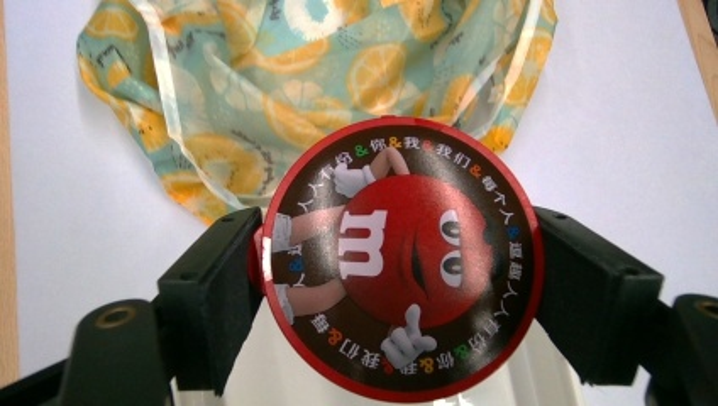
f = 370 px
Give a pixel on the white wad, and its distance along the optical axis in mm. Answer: not in this picture
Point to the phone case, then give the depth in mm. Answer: not found
Find the round candy tin and give the pixel. Answer: (398, 257)
Compute the depth of pixel (458, 141) in camera coordinates. In mm, please. Roughly is fine. Digits only. Answer: 84
Give a pixel on the bag, and its distance along the optical axis in mm. Answer: (322, 76), 241 mm
